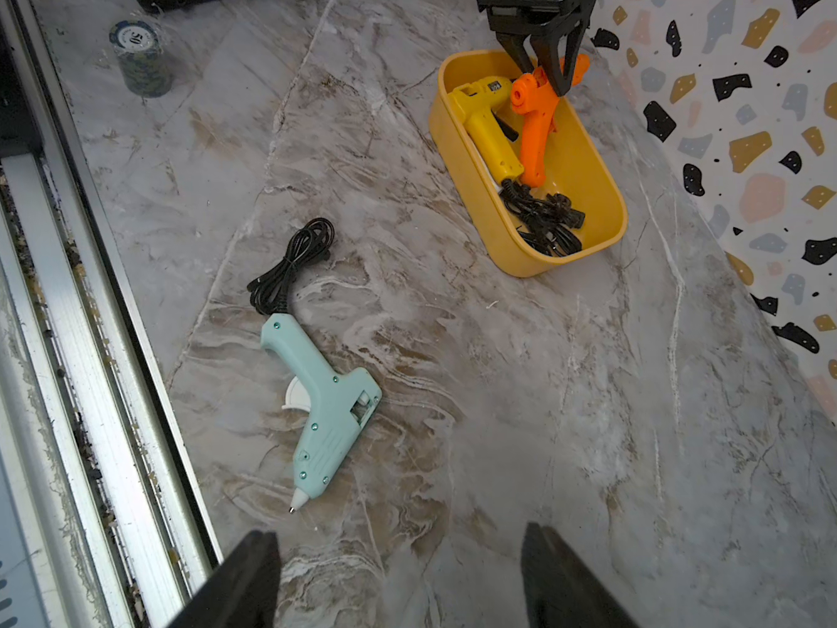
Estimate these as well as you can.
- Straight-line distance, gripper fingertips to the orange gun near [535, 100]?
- ~420 mm.
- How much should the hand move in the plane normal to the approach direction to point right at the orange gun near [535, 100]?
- Right 126 mm / up 73 mm.
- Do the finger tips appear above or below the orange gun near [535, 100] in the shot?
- Below.
